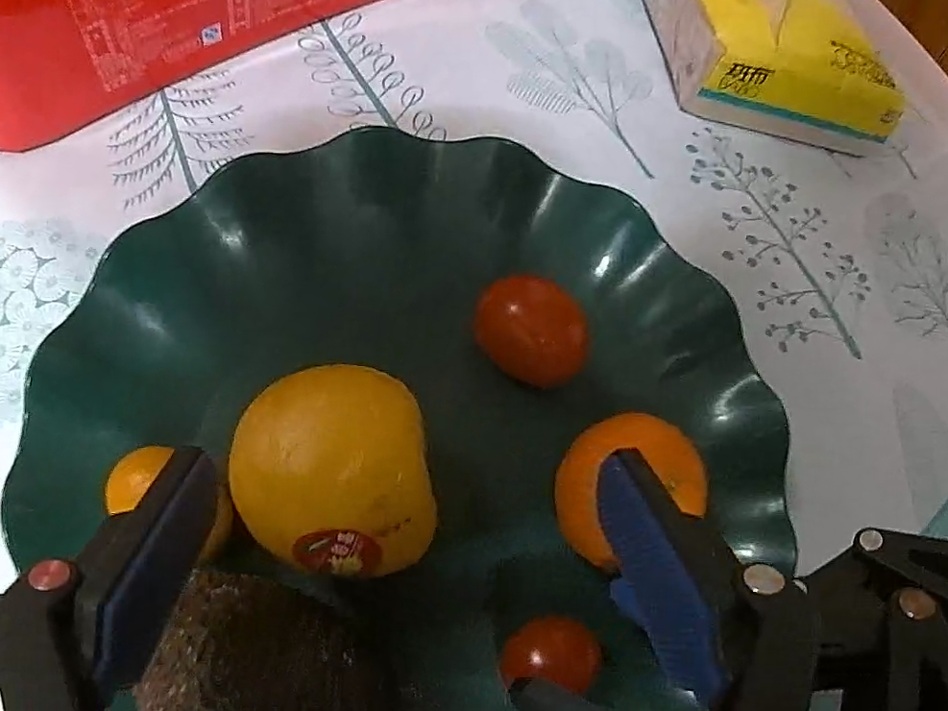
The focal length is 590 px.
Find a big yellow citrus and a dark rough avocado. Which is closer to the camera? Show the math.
Big yellow citrus: pixel (330, 469), depth ≈ 12.3 cm
Dark rough avocado: pixel (260, 688), depth ≈ 9.7 cm
Comparison: 9.7 < 12.3
Closer to the camera: dark rough avocado
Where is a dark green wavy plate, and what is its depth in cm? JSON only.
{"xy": [306, 248], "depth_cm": 19.5}
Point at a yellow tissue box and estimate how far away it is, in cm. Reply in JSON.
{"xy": [777, 35], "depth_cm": 20.9}
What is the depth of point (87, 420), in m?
0.158
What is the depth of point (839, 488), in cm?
17.8
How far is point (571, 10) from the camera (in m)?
0.281
